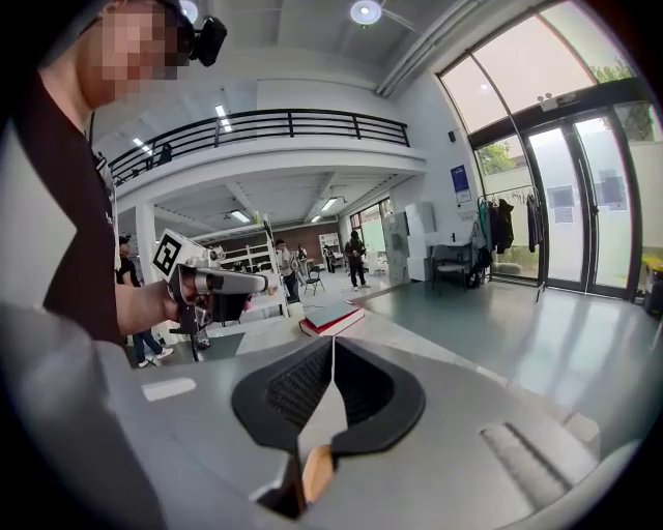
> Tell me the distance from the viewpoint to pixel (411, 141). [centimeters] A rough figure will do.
The z-distance from the camera to pixel (411, 141) is 288 centimeters.
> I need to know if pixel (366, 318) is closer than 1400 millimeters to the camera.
Yes.
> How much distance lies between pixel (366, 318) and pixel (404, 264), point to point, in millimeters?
The 3D distance between pixel (366, 318) and pixel (404, 264) comes to 3243 millimeters.
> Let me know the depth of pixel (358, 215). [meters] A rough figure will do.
Relative to the camera, pixel (358, 215) sits at a depth of 5.20 meters.
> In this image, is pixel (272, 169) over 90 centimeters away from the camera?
Yes.
